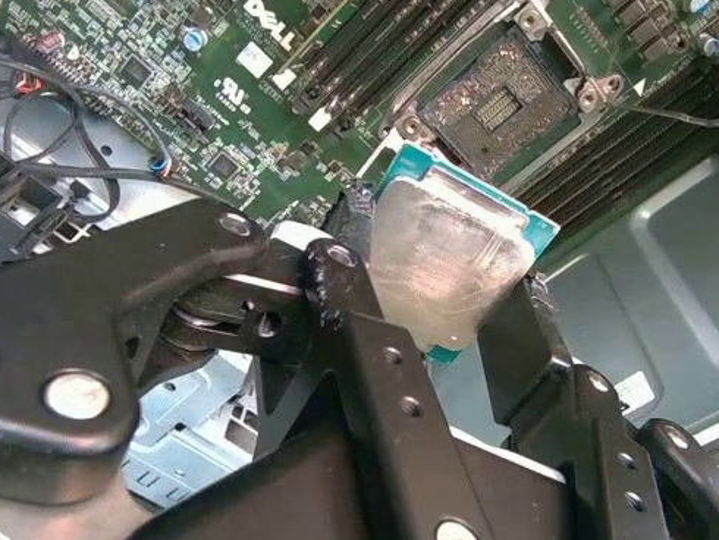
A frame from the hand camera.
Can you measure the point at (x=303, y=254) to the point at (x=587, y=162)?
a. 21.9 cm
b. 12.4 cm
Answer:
a. 21.9 cm
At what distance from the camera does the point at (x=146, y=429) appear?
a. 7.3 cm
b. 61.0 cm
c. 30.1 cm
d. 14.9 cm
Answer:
c. 30.1 cm
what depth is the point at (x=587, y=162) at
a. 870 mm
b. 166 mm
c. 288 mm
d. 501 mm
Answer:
c. 288 mm
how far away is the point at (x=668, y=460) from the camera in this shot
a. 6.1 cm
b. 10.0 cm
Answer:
b. 10.0 cm
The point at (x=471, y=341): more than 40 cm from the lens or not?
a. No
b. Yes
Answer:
a. No
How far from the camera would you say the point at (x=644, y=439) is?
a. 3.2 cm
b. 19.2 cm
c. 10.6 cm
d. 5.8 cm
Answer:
c. 10.6 cm
